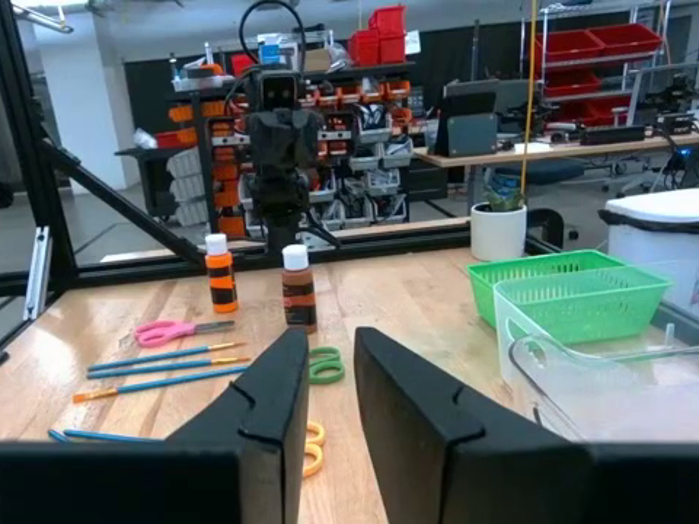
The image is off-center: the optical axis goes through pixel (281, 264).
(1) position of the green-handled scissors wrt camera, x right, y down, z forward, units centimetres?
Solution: [4.1, 9.2, 47.2]
